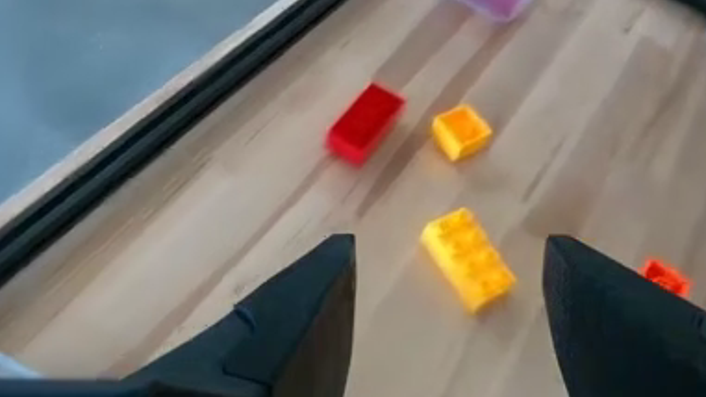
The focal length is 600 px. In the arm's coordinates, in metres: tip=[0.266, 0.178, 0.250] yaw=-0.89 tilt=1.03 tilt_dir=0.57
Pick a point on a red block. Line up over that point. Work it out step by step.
Red block: at (362, 125)
Where the gripper would land: below the image
Error right in the image ≈ 0.001 m
Error up in the image ≈ 0.243 m
Image right, in the arm's axes = (cos(yaw), sin(yaw)) = (cos(-0.89), sin(-0.89)) = (0.629, -0.777)
Image up, in the arm's axes = (-sin(yaw), cos(yaw)) = (0.777, 0.629)
Move = error right · image right + error up · image up = 0.001 · (0.629, -0.777) + 0.243 · (0.777, 0.629) = (0.189, 0.152) m
Goal = tip + move = (0.266, 0.178) + (0.189, 0.152) = (0.455, 0.330) m
Distance to move = √(0.189² + 0.152²) = 0.243 m
Lined up before moving (within 0.02 m)? 0.243 ≥ 0.02, so no
